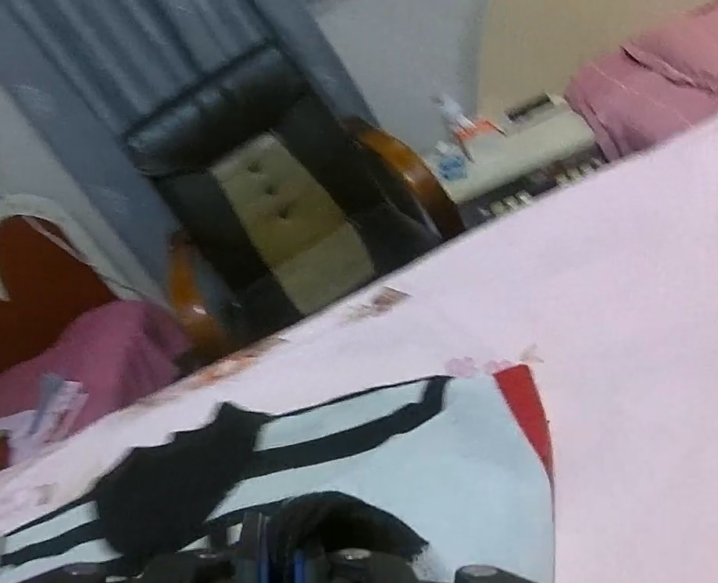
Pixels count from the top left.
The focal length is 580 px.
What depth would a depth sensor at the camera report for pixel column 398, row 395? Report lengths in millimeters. 320
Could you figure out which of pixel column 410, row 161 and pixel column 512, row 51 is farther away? pixel column 512, row 51
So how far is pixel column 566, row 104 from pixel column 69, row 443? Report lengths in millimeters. 1419
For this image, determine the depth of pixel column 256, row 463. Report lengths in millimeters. 337
